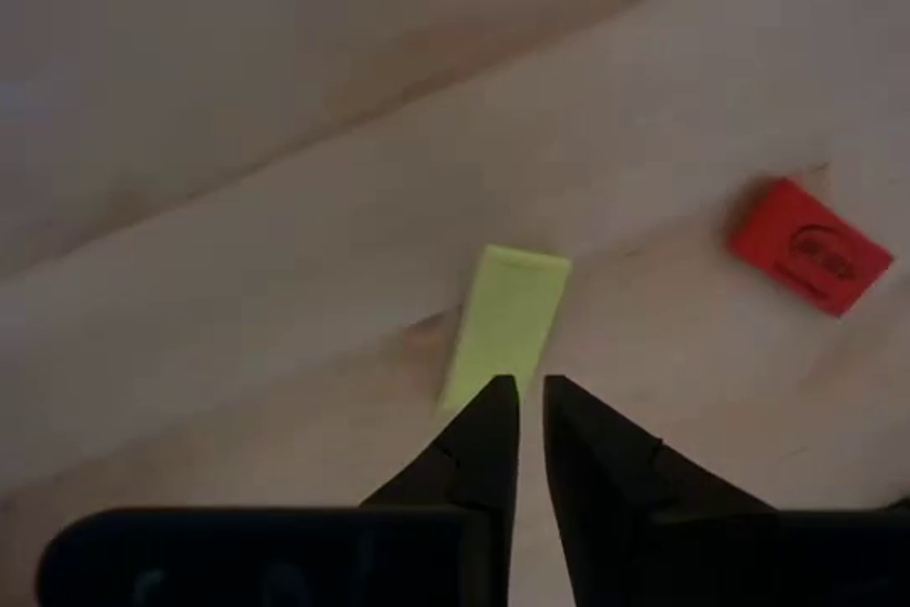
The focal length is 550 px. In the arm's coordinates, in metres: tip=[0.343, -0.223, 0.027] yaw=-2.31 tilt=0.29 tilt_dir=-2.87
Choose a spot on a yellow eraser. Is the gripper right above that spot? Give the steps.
Yellow eraser: pixel (506, 324)
Where the gripper would land: (494, 320)
Error right in the image: about 0.003 m
Error up in the image: about -0.002 m
Image right, in the arm's axes = (cos(yaw), sin(yaw)) = (cos(-2.31), sin(-2.31)) = (-0.674, -0.739)
Image up, in the arm's axes = (-sin(yaw), cos(yaw)) = (0.739, -0.674)
Move = error right * image right + error up * image up = 0.003 * (-0.674, -0.739) + (-0.002) * (0.739, -0.674) = (-0.004, -0.001) m
New position = tip + move = (0.343, -0.223) + (-0.004, -0.001) = (0.339, -0.224) m
Length of the move = sqrt((-0.004)^2 + (-0.001)^2) = 0.004 m
Lined up (within 0.02 m)? 0.004 < 0.02, so yes
